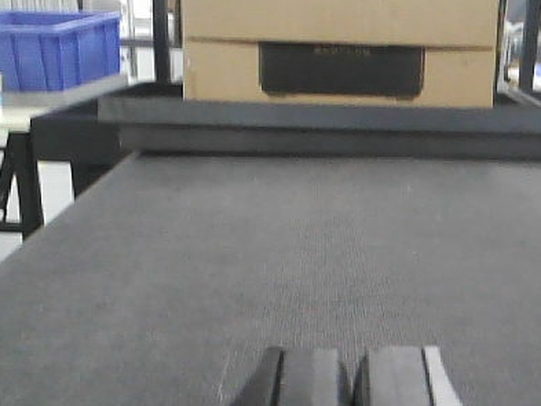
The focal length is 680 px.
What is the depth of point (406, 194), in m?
0.819
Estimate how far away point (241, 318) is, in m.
0.509
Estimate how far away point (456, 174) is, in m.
0.914
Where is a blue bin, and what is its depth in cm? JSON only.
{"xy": [24, 50], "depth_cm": 145.1}
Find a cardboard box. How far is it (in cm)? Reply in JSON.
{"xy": [337, 28], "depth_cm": 95.6}
